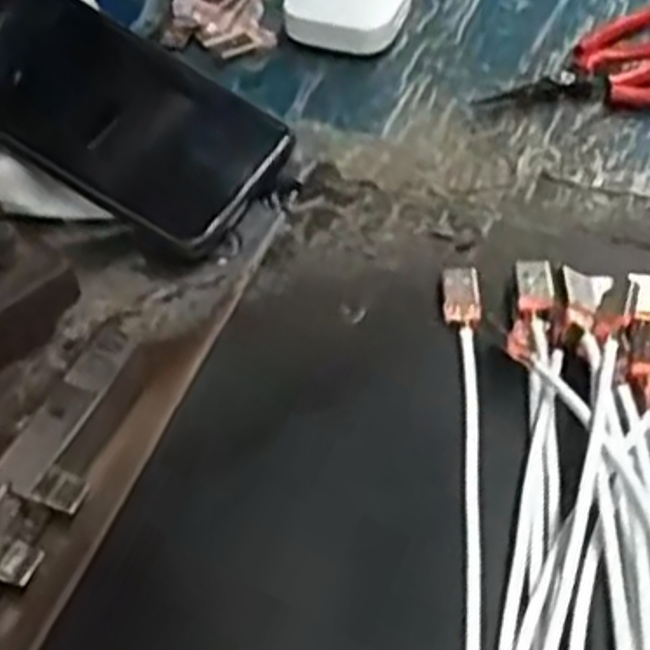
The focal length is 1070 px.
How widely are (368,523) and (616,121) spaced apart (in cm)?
20.5

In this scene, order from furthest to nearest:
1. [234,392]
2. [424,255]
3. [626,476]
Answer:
1. [424,255]
2. [234,392]
3. [626,476]

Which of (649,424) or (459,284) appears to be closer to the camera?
(649,424)

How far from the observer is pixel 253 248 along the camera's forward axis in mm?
380

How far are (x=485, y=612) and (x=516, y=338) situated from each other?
0.094 meters

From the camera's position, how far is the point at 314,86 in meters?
0.448

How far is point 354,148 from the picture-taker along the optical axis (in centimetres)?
41.7

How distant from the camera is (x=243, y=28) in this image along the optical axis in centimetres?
46.8

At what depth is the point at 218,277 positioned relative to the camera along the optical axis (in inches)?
14.54

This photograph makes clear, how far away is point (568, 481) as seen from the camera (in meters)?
0.296

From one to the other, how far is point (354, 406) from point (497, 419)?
4.4 cm

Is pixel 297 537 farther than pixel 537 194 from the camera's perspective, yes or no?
No

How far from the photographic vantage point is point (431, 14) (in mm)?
479

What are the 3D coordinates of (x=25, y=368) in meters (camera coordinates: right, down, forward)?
(-0.094, 0.014, 0.339)

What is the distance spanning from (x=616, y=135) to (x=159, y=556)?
242 millimetres

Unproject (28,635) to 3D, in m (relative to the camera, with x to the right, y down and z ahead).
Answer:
(-0.078, 0.082, 0.283)

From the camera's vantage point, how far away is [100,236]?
1.290ft

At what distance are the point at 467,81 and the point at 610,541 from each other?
0.230 meters

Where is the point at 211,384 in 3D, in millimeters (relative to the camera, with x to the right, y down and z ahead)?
(-36, 19, 337)

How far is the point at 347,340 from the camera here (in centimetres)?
34.9

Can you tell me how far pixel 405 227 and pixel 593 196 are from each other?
0.236 feet

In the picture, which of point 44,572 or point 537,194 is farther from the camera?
point 537,194

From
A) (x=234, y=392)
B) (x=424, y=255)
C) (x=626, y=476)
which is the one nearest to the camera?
(x=626, y=476)
